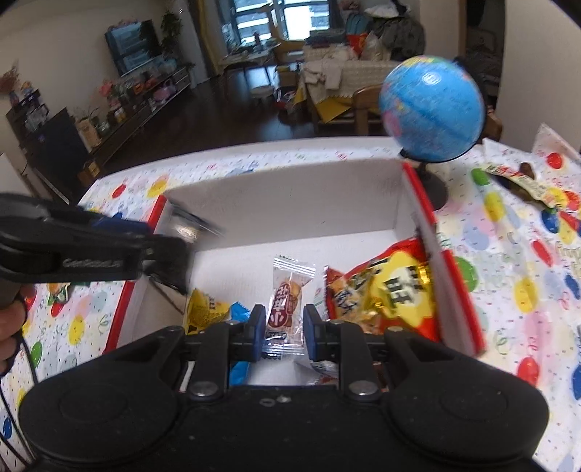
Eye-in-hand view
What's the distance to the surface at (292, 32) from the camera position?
~3.503 m.
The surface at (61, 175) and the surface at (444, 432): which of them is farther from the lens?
The surface at (61, 175).
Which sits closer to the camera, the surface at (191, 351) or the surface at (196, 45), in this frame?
The surface at (191, 351).
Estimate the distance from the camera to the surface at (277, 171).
~0.278 m.
